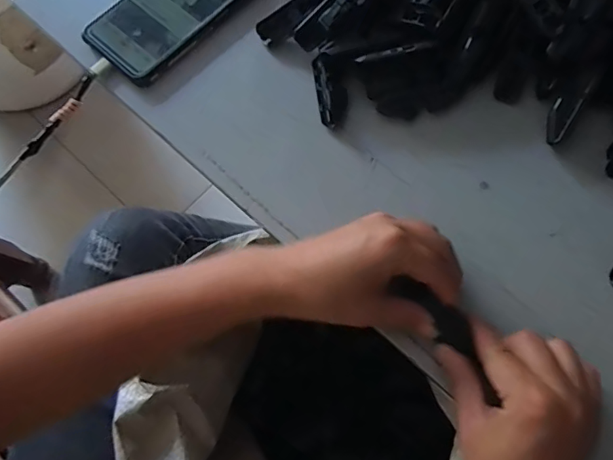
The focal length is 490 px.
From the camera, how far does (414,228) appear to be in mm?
305

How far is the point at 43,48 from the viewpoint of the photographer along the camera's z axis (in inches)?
39.04

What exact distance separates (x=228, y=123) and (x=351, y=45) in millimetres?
118

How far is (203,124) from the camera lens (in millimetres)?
408

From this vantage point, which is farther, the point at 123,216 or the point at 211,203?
the point at 211,203

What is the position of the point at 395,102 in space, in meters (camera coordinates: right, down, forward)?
(0.074, -0.105, 0.385)

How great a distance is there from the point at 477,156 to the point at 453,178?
27 millimetres

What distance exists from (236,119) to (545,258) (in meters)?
0.265

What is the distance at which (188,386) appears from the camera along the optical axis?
485 mm

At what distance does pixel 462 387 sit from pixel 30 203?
3.046ft

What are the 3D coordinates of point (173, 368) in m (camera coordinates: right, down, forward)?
(-0.116, 0.121, 0.478)

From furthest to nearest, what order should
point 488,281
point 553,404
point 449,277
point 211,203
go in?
point 211,203
point 488,281
point 449,277
point 553,404

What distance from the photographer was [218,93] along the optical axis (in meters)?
0.417

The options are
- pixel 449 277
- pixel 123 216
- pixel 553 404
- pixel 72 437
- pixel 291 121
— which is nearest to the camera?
pixel 553 404

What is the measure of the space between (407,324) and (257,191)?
153mm

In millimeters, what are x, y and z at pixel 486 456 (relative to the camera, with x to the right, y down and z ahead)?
(101, 123, 275)

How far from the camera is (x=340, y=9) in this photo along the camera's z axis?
1.191ft

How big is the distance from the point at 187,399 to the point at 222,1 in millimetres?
355

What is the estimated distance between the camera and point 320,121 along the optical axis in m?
0.392

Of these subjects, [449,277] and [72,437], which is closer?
[449,277]

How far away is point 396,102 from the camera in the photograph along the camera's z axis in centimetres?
38.5

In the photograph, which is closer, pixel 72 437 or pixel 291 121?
pixel 291 121

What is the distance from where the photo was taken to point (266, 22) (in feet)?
1.353
